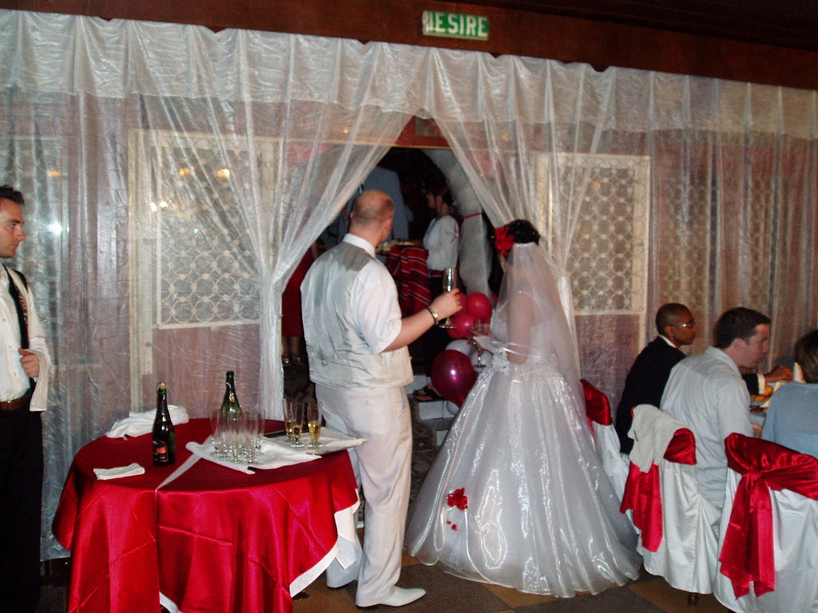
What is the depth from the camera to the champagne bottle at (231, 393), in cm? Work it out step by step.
Opposite edges: (226, 371), (234, 413)
True span across the view ≈ 17.5 cm
Span in the image = √((234 - 226)² + (413 - 371)²) = 43 px
Focal length ≈ 670 px
Distance from the camera = focal length · true span / span in the image = 670 · 17.5 / 43 = 272.7 cm
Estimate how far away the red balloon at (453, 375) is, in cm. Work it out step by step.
Opposite edges: (465, 354), (440, 396)
True span across the view ≈ 32.6 cm
Span in the image = √((465 - 440)² + (396 - 354)²) = 49 px
Distance from the camera = focal length · true span / span in the image = 670 · 32.6 / 49 = 445.8 cm
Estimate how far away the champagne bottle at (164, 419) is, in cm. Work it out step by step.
Opposite edges: (161, 382), (164, 466)
True span across the view ≈ 29.8 cm
Span in the image = √((164 - 161)² + (466 - 382)²) = 84 px
Distance from the camera = focal length · true span / span in the image = 670 · 29.8 / 84 = 237.7 cm
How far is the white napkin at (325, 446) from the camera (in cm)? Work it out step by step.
Opposite edges: (266, 437), (364, 440)
True span across the view ≈ 37.1 cm
Span in the image = √((364 - 266)² + (440 - 437)²) = 98 px
Distance from the camera = focal length · true span / span in the image = 670 · 37.1 / 98 = 253.6 cm
